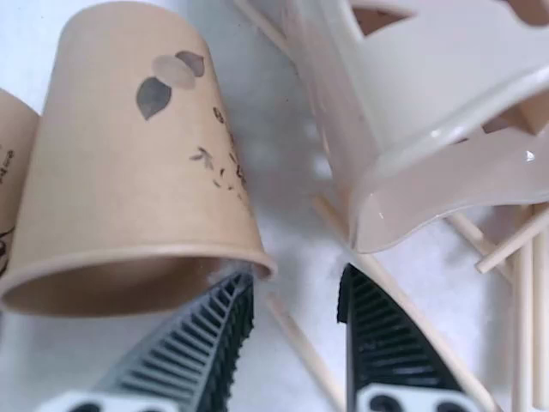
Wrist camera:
### The spot at pixel 188,38 vs the spot at pixel 362,254: is the first one nearer the camera? (Y/N)
Y

### 41 centimetres — is the spot at pixel 51,34 closer than that to the camera? (Y/N)
Y

### Given the spot at pixel 289,399 and the spot at pixel 199,82, return the one closer to the camera.
the spot at pixel 199,82

### Tell me the distance from the viewpoint to the spot at pixel 363,351. Answer in centimeters.
9.5 centimetres

### Can you tell how far the spot at pixel 182,364 is from the camera in centimeters?
8.6 centimetres

